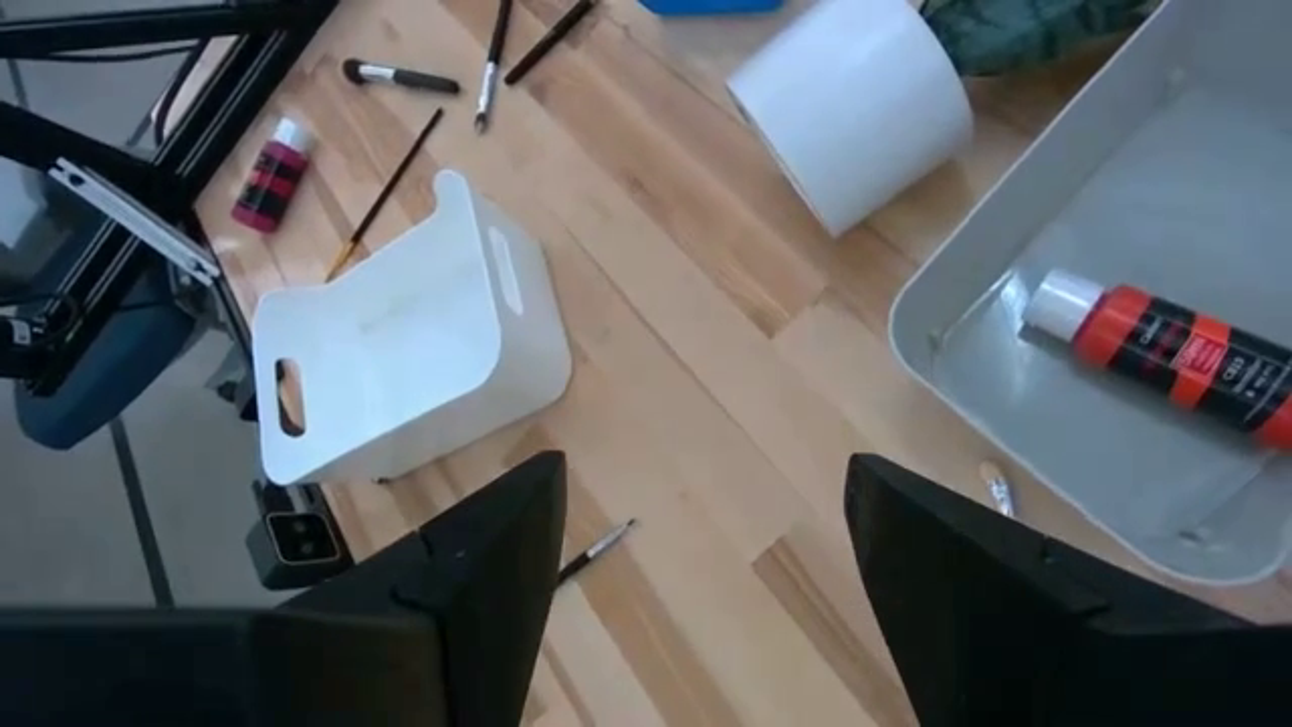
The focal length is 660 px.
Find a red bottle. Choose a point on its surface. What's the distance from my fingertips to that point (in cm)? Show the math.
Where the fingertips would meet: pixel (710, 479), depth ≈ 10.9 cm
Red bottle: pixel (1222, 372), depth ≈ 24.0 cm
Forward = object depth − fingertip depth = 24.0 − 10.9 = 13.1 cm
Right of the fingertips ≈ 20.2 cm
Down from the fingertips ≈ -1.7 cm
Distance = √(forward² + right² + down²) = √(13.1² + 20.2² + (-1.7)²) = 24.1 cm
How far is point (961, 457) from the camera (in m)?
0.304
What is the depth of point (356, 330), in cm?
50.6
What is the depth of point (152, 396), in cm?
218.2
